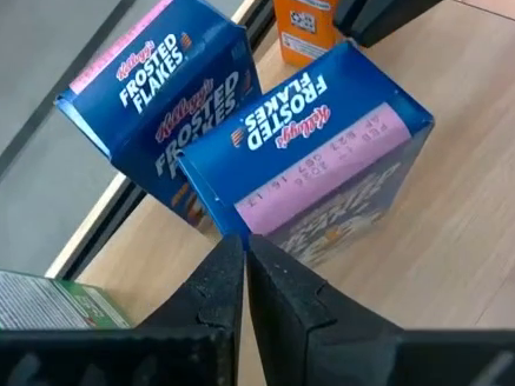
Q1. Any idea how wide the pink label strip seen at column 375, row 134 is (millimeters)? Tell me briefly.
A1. Something like 12mm.

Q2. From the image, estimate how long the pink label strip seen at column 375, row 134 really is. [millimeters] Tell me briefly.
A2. My estimate is 53mm.

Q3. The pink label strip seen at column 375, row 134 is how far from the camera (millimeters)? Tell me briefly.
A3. It's roughly 109mm from the lens.

